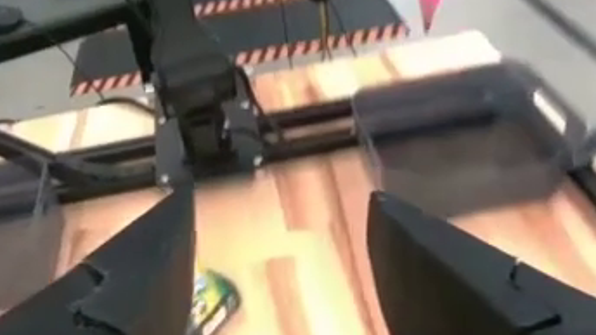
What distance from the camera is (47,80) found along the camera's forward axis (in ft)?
7.963

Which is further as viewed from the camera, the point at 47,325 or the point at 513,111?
the point at 513,111

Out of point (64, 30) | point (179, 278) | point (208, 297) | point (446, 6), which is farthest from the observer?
point (446, 6)

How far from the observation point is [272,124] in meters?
0.686

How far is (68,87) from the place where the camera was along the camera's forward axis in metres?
2.361

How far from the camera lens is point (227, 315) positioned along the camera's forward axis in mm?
512

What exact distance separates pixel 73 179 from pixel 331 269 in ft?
0.990

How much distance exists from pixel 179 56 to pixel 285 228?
208mm

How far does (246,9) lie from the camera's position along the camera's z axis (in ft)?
8.785

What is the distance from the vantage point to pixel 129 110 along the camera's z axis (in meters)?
0.758

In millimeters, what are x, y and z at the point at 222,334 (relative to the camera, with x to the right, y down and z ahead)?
(-69, 147, 510)

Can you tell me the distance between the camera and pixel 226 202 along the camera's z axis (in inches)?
24.58

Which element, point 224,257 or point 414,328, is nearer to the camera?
point 414,328

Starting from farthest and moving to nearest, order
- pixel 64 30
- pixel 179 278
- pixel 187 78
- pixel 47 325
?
pixel 64 30 > pixel 187 78 > pixel 179 278 > pixel 47 325

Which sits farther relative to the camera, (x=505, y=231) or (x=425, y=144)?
(x=425, y=144)

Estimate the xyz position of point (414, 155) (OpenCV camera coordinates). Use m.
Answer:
(0.129, -0.015, 0.652)

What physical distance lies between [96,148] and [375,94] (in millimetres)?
344

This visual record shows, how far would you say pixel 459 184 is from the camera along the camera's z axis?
562 millimetres

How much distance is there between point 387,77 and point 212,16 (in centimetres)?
204.5

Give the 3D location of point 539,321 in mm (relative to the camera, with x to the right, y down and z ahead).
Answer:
(26, 16, 65)

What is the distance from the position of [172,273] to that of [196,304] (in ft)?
1.441

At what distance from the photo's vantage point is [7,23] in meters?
0.824

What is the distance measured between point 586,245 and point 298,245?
0.866 ft
